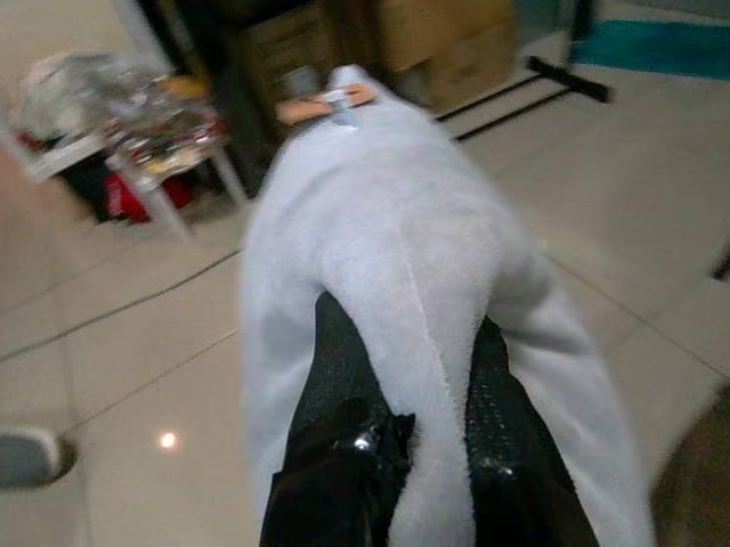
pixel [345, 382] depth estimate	0.061m
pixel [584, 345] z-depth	0.113m
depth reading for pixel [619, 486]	0.108m
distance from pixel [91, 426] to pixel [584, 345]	1.162m
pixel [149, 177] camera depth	1.167m
